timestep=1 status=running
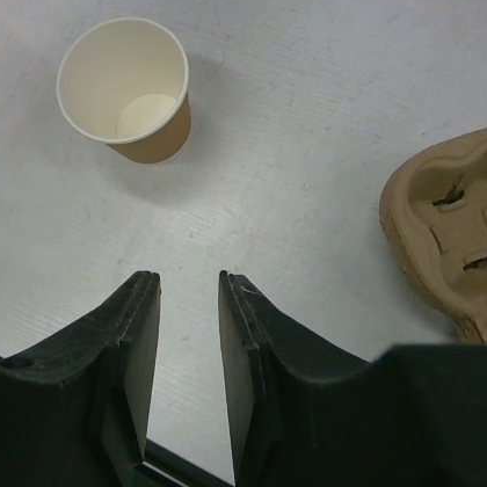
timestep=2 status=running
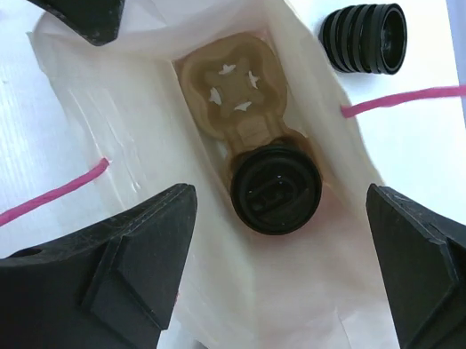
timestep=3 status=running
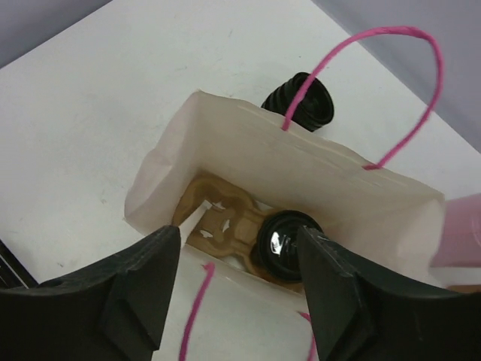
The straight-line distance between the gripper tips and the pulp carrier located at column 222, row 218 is 30.1 cm.
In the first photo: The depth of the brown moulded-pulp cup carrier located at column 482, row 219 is 29.9 cm.
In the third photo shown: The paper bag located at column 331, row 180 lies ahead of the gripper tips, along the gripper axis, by 10.1 cm.
